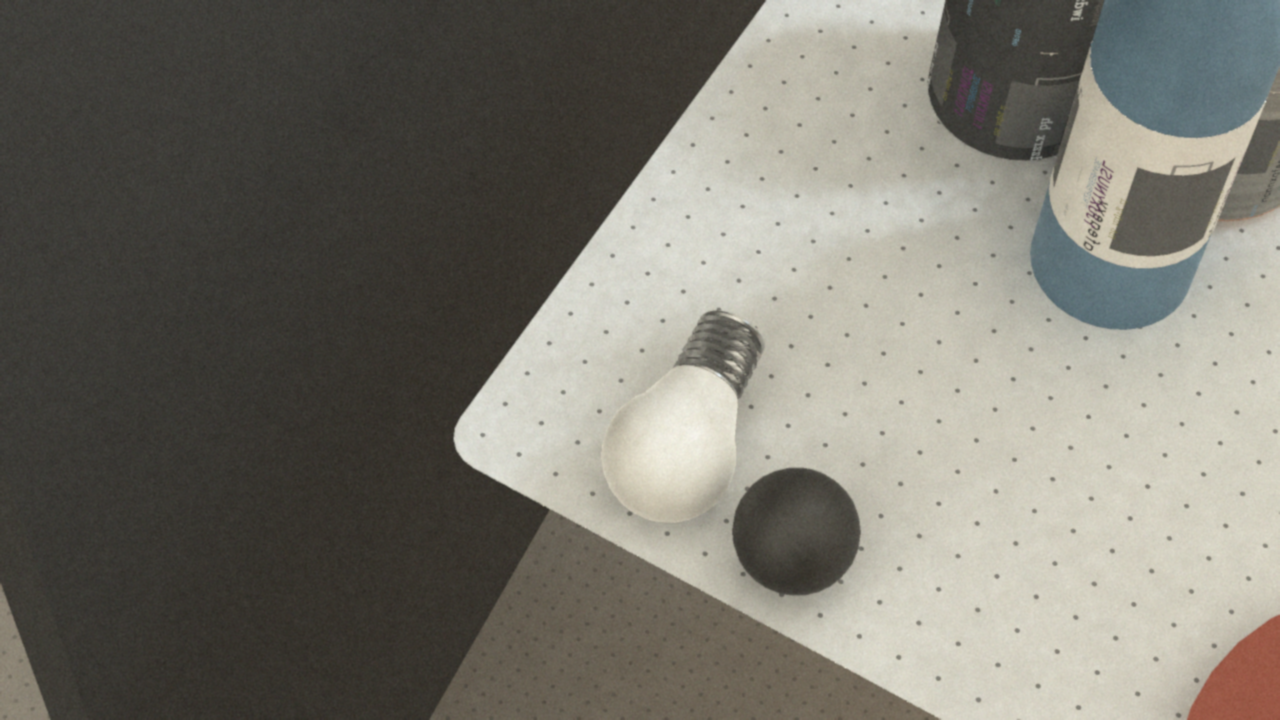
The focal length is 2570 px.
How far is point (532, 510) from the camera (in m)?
1.53
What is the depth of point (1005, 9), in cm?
89.7
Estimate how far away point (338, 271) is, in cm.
102.3
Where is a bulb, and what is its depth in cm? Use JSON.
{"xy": [684, 425], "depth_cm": 84.8}
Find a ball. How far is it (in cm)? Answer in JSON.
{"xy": [796, 531], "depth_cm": 83.4}
